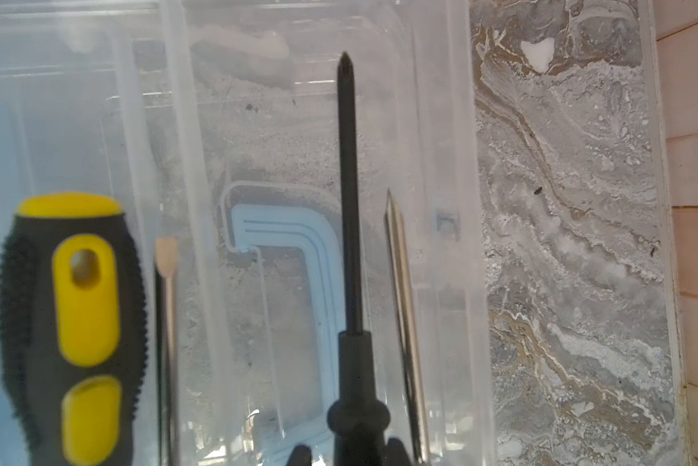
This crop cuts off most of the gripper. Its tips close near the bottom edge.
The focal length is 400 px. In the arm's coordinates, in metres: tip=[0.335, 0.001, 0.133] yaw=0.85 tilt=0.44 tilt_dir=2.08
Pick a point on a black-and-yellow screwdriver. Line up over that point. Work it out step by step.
Black-and-yellow screwdriver: at (69, 280)
Where the gripper would land: (334, 465)
Error right in the picture ≈ -0.050 m
Error up in the picture ≈ 0.045 m
Picture right, in the arm's axes = (cos(yaw), sin(yaw)) = (cos(0.85), sin(0.85)) = (0.660, 0.751)
Picture up, in the arm's axes = (-sin(yaw), cos(yaw)) = (-0.751, 0.660)
Move = error right × picture right + error up × picture up = -0.050 × (0.660, 0.751) + 0.045 × (-0.751, 0.660) = (-0.067, -0.008) m
New position = tip + move = (0.335, 0.001) + (-0.067, -0.008) = (0.268, -0.007) m
Length of the move = √((-0.067)² + (-0.008)²) = 0.067 m
Lined up before moving (within 0.02 m)? 0.067 ≥ 0.02, so no
